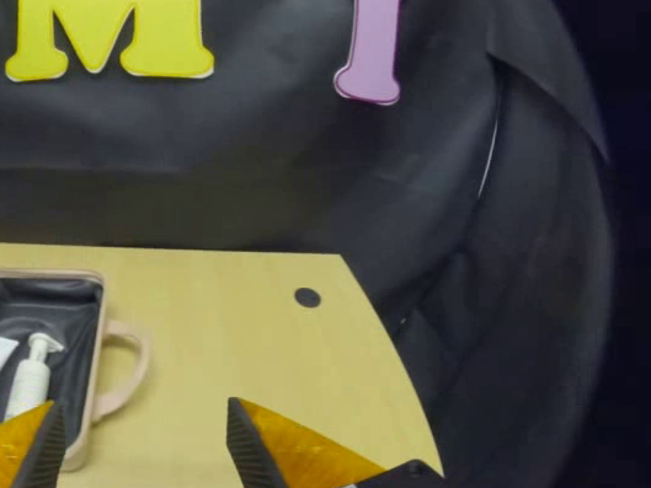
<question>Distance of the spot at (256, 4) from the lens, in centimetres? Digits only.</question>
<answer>57.4</answer>
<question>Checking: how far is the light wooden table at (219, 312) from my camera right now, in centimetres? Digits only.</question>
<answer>66.1</answer>
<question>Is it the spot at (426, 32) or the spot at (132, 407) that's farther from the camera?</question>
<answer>spot at (426, 32)</answer>
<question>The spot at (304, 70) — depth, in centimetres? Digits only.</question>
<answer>66.4</answer>
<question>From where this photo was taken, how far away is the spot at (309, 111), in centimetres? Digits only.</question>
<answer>72.0</answer>
